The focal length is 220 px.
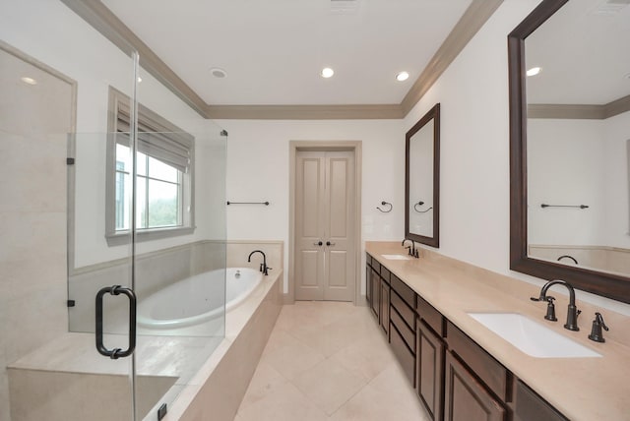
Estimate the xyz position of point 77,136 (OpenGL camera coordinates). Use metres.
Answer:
(-1.49, 0.47, -1.37)

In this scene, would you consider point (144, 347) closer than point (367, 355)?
Yes

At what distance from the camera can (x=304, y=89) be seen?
2.69 meters

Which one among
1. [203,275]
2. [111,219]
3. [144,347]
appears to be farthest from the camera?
[203,275]

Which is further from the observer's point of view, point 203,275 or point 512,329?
point 203,275

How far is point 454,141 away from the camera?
6.44 ft

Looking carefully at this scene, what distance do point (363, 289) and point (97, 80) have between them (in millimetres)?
3416

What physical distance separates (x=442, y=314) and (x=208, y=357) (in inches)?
53.4

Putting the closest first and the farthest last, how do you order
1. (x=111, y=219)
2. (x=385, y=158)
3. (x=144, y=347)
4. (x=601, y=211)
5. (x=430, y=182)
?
1. (x=601, y=211)
2. (x=144, y=347)
3. (x=111, y=219)
4. (x=430, y=182)
5. (x=385, y=158)

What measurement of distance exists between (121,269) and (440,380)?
2055mm

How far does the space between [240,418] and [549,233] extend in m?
2.14

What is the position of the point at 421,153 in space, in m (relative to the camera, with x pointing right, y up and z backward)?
(1.28, 0.68, -2.62)

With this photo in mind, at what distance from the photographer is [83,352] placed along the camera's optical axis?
1210mm

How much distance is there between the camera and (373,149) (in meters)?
3.16

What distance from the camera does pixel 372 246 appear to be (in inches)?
122

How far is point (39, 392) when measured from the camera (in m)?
1.12

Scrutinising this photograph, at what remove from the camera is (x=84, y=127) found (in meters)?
1.40

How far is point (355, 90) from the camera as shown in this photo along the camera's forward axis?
2705 millimetres

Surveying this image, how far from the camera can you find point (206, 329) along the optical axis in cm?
149

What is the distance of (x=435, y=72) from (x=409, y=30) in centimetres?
59

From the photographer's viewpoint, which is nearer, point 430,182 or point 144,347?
point 144,347

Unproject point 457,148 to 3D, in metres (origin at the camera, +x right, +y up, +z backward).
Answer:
(1.25, 0.55, -1.92)

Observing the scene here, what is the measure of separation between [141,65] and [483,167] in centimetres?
230
